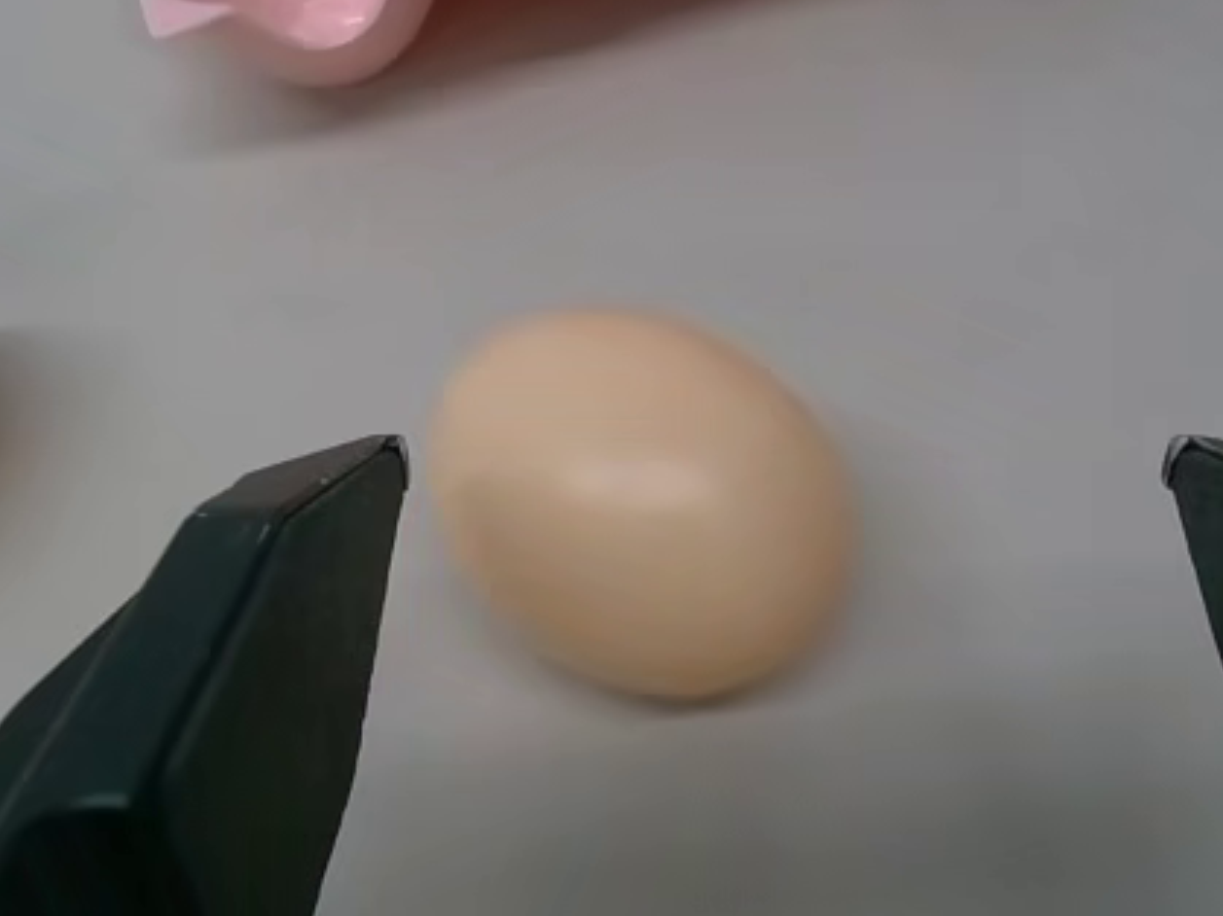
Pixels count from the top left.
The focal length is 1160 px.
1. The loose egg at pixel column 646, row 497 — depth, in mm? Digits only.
117
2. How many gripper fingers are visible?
Two gripper fingers are visible.
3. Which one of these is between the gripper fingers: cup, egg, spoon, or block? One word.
Egg
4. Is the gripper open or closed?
The gripper is open.
